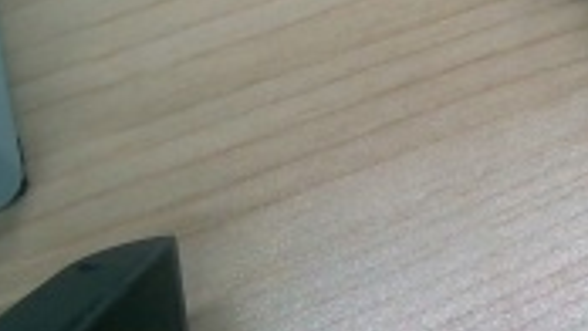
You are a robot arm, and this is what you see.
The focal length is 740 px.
<question>Tell me how far into the scene point (447,244) sits, measured from the camera. Report lengths in m.</question>
<answer>0.106</answer>
<question>Distance of point (251,271) relative to point (447,244) (m)?</question>
<answer>0.029</answer>
<question>How far is it from point (194,38) over to point (505,234) (m)?</question>
<answer>0.062</answer>
<question>Check which of point (126,187) and point (505,329) is farther from the camera.</question>
<answer>point (126,187)</answer>
<question>How much distance lies between point (288,329) and point (505,329), point to point (m)?</question>
<answer>0.031</answer>
<question>Report the depth value at point (251,271). Report lengths in m.</question>
<answer>0.110</answer>
<question>Find the difference in distance from the camera, point (194,38) versus point (505,234). Report lengths in m.</question>
<answer>0.027</answer>
<question>At what distance from the camera does point (288,329) appear (m)?</question>
<answer>0.105</answer>
